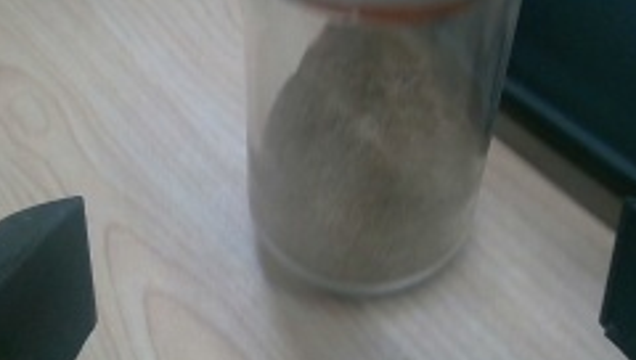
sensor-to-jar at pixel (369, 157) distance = 13.2cm
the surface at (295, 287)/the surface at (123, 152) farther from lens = the surface at (123, 152)
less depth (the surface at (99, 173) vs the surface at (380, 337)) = the surface at (380, 337)
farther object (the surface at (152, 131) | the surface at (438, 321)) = the surface at (152, 131)
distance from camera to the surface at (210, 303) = 15.9cm
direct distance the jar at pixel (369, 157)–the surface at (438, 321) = 5.5cm
